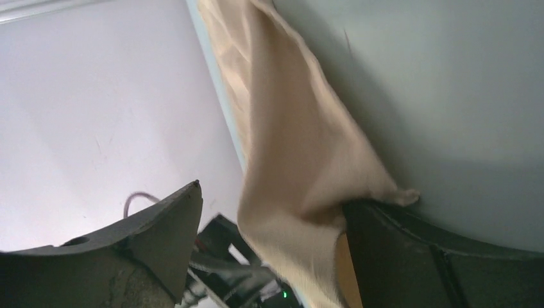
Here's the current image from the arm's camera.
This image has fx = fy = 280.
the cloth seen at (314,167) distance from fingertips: 2.7 centimeters
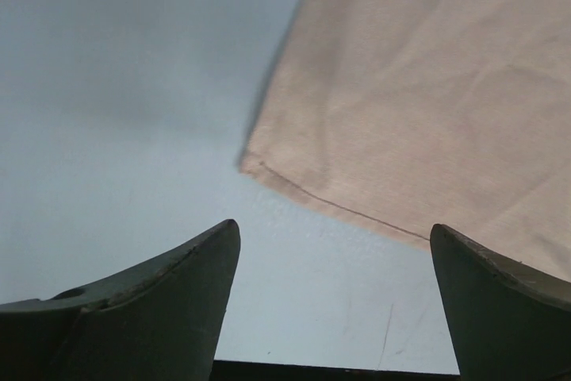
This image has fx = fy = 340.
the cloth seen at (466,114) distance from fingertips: 13.0 centimeters
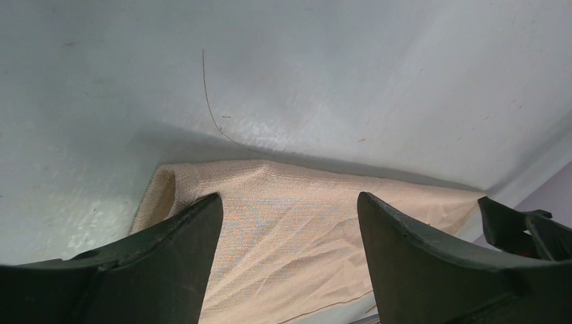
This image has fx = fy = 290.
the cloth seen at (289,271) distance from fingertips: 13.4 centimeters
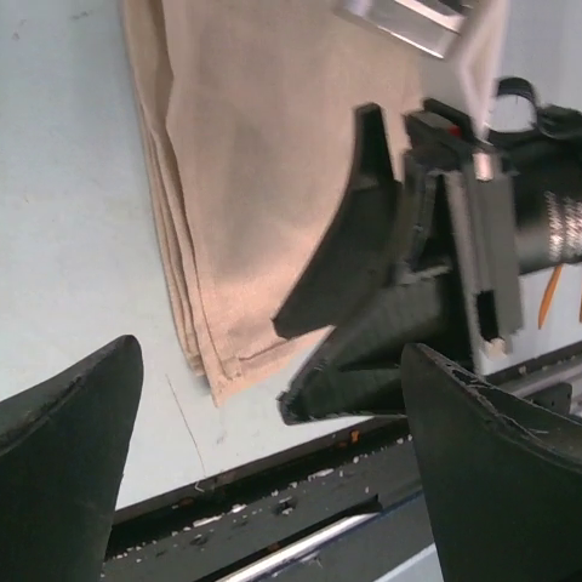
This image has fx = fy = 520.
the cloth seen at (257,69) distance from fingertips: 21.9 centimeters
